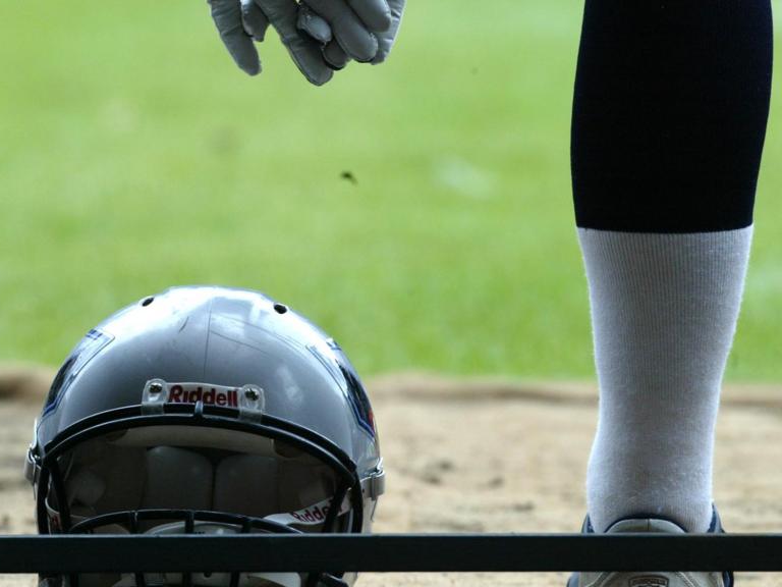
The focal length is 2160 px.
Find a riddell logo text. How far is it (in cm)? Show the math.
Pixel: (205, 395)
Edge pixels: (170, 393), (237, 398)
Size in the image = √((237 − 170)² + (398 − 393)²) = 67 px
Physical size ≈ 4.8 cm
Depth = focal length × physical size / size in the image = 2160 × 4.8 / 67 = 154.7 cm
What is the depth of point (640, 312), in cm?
155.9
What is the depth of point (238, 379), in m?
1.545
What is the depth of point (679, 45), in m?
1.528
